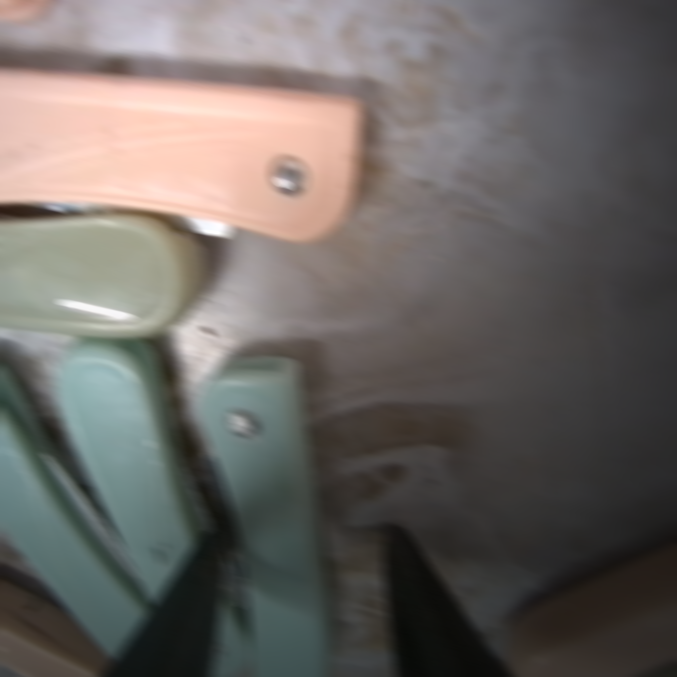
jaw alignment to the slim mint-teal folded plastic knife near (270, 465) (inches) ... left by 0 / up by 1
